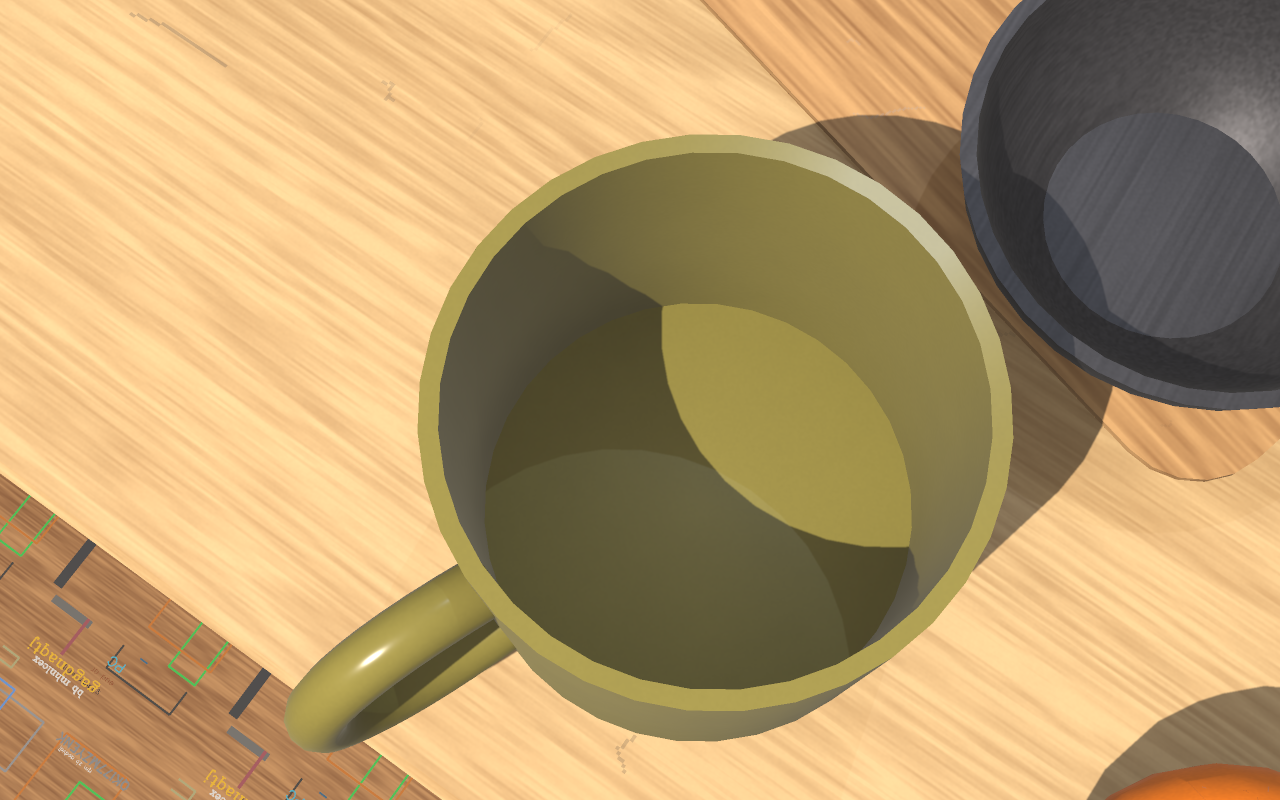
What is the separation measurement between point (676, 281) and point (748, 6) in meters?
0.069

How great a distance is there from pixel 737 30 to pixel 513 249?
0.359 feet

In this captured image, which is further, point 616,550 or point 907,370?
point 616,550

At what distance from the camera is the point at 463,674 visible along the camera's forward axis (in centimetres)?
28.6

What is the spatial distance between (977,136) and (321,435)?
0.136 m

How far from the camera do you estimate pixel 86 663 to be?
3.977 ft

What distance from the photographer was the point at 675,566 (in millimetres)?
309

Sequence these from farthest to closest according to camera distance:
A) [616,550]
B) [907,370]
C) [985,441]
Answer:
[616,550]
[907,370]
[985,441]

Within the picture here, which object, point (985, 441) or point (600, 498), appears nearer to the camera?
point (985, 441)

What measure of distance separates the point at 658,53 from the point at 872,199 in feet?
0.344

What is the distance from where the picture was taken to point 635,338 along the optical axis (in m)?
0.320

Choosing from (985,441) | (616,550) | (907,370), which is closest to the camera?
(985,441)

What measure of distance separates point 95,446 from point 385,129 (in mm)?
85

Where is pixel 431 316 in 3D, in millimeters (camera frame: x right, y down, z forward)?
(-41, -16, 325)

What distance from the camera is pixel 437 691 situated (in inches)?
11.18

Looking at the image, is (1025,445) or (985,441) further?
(1025,445)

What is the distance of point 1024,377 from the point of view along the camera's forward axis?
322 millimetres

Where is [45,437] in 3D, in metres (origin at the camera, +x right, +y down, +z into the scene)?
(-0.115, 0.007, 0.319)

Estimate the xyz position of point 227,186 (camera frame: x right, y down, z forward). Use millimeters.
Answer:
(-83, -43, 332)

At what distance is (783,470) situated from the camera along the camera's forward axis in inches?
12.34

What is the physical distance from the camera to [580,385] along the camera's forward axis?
0.318 meters

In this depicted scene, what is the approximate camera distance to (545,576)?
1.011 ft

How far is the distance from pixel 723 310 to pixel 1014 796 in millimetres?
106
